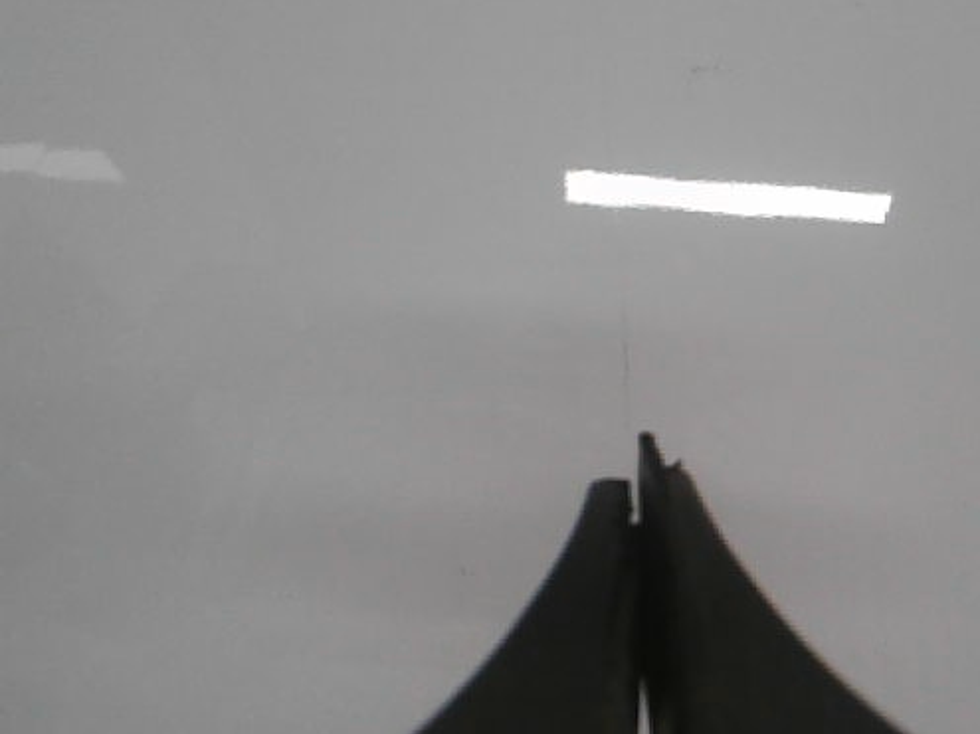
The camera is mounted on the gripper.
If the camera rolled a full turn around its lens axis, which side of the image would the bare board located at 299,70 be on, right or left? left
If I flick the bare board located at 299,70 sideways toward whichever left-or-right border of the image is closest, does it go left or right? left
